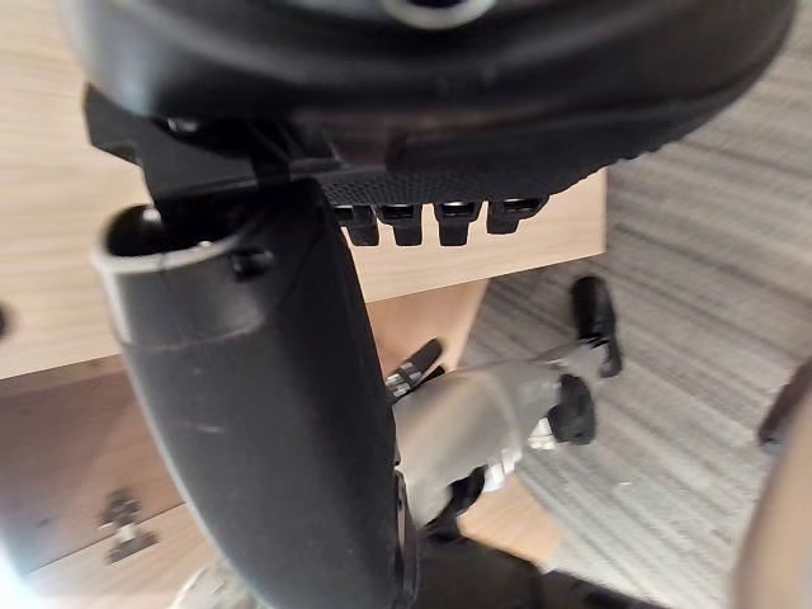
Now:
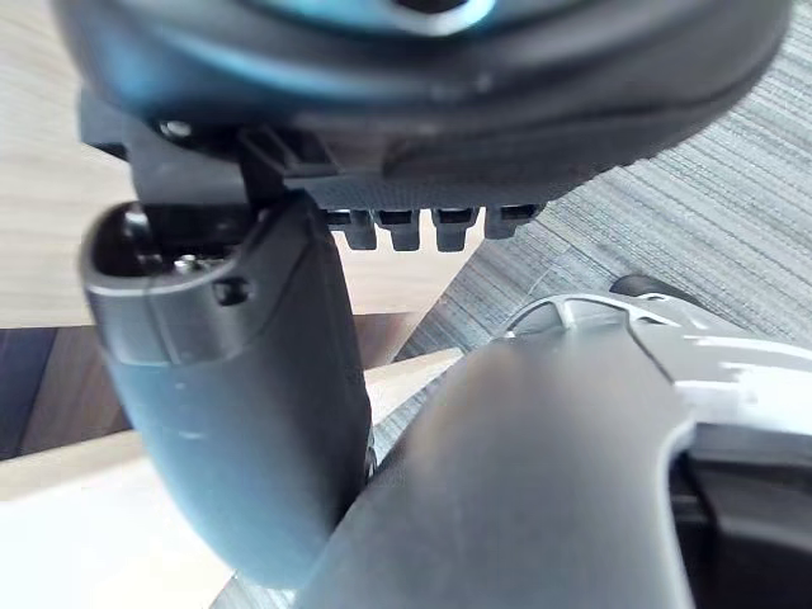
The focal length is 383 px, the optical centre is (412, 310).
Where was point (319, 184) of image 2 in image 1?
on the gripper
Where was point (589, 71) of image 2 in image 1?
on the gripper
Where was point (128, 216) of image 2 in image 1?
on the gripper
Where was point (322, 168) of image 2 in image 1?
on the gripper
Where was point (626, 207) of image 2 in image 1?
hidden
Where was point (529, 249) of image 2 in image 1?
hidden
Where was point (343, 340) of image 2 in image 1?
on the gripper
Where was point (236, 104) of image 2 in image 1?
on the gripper
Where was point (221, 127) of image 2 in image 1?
on the gripper
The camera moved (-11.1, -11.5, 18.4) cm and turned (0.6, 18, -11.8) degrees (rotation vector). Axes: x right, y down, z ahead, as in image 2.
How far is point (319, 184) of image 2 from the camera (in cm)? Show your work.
Same point in image 1: it moves with the camera, so can't triangulate
Depth ~ 6.5 cm
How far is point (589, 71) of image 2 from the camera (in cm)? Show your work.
Same point in image 1: it moves with the camera, so can't triangulate
Depth ~ 4.4 cm
